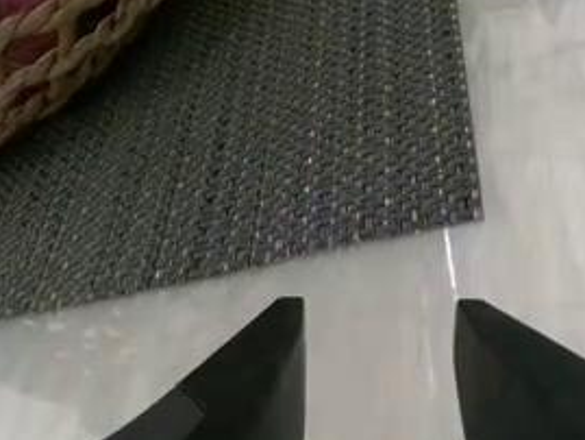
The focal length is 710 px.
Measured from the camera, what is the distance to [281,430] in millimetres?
79

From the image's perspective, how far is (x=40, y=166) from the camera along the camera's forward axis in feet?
0.858

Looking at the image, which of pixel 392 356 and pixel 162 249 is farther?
pixel 162 249

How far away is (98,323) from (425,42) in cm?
12.7

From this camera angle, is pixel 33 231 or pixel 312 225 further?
pixel 33 231

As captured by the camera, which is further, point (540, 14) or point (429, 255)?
point (540, 14)

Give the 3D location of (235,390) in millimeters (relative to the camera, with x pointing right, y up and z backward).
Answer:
(-6, -18, -74)

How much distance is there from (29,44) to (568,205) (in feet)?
0.585

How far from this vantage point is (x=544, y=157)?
16.9cm

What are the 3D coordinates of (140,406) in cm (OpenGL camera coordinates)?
(-3.8, -4.6, -17.7)

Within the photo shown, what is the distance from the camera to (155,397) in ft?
0.578

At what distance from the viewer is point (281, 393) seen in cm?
7.8

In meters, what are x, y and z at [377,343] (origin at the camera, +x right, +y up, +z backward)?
(0.019, -0.028, -0.159)

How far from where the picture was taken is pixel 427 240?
0.555ft

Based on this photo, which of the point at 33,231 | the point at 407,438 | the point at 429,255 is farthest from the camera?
the point at 33,231

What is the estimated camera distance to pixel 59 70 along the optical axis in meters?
0.247

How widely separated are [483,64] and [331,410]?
106 millimetres

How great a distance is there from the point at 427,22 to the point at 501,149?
6.1 centimetres

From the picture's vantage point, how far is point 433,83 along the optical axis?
0.655ft

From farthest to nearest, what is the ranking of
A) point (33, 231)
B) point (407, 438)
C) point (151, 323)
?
point (33, 231) > point (151, 323) > point (407, 438)

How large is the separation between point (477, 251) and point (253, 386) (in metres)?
0.099

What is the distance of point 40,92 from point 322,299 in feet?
0.478

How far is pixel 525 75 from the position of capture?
0.188 meters
